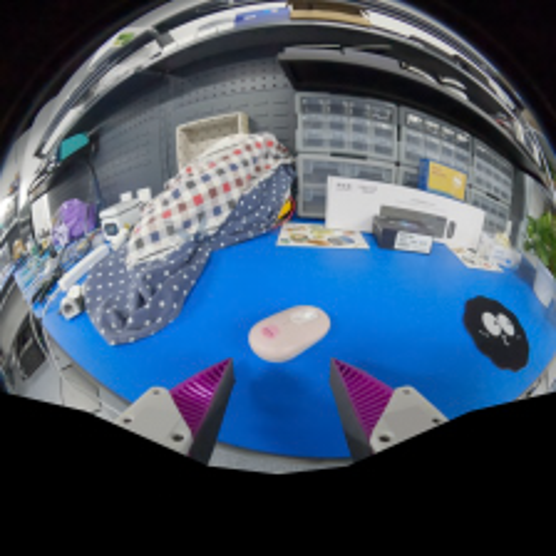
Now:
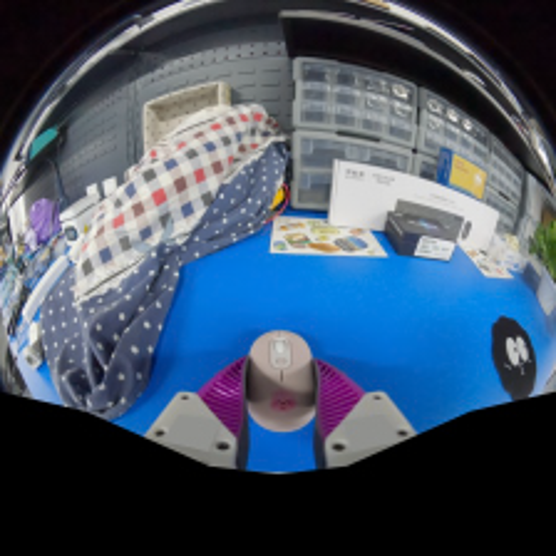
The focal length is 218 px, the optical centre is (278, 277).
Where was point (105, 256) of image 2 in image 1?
[154, 238]
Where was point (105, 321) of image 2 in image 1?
[153, 273]
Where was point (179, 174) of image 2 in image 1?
[212, 185]
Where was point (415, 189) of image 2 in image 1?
[396, 196]
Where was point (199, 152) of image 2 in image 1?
[226, 171]
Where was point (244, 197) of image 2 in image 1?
[258, 204]
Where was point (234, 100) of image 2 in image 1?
[251, 128]
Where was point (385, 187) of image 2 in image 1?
[370, 195]
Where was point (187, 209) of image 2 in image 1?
[217, 210]
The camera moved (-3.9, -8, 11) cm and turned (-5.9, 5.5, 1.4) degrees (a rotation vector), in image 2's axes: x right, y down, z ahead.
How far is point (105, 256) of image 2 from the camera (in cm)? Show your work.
Match in image 1: (154, 238)
Lens distortion: too large to triangulate
Estimated depth ≈ 23.1 cm
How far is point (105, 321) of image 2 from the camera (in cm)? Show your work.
Match in image 1: (153, 273)
Lens distortion: too large to triangulate
Estimated depth ≈ 18.0 cm
